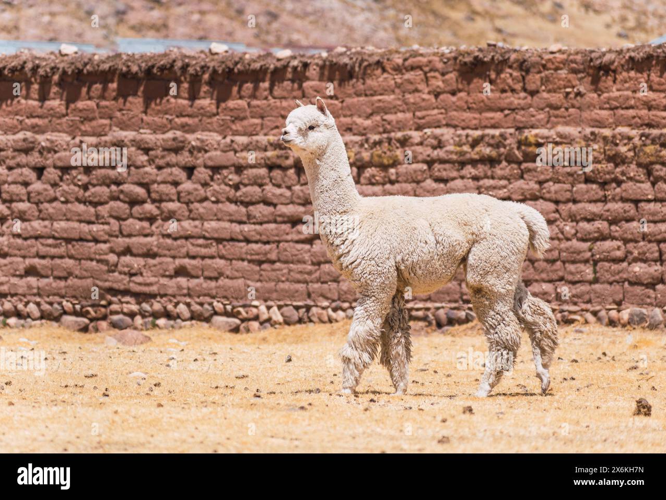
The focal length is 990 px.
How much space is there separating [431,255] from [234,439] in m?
2.71

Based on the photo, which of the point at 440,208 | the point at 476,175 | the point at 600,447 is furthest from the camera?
the point at 476,175

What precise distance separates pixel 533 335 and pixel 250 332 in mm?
5777

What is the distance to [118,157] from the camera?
14.4 m

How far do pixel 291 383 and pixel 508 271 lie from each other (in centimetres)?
265

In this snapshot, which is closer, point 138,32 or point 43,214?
point 43,214

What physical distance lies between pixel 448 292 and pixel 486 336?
14.7 ft

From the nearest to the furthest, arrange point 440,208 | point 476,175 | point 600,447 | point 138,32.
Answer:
point 600,447
point 440,208
point 476,175
point 138,32

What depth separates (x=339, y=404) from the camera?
8203 mm

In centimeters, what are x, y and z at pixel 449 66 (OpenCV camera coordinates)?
(158, -249, 1340)

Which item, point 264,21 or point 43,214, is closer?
point 43,214

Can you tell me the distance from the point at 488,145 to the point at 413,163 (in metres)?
1.03

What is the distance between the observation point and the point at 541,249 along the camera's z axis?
9.05 m

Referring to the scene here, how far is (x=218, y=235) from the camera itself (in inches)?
553

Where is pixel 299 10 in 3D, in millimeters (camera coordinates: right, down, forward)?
(-1593, -11392, 47090)

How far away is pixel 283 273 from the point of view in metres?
13.9

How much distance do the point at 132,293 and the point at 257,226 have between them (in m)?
2.19

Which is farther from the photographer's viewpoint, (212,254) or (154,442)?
(212,254)

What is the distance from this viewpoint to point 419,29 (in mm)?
45947

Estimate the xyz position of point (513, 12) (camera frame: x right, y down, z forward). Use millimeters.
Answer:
(8425, -11075, 46208)

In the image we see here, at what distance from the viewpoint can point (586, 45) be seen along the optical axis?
4209 cm

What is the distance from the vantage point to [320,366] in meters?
11.3

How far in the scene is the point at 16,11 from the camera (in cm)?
4681
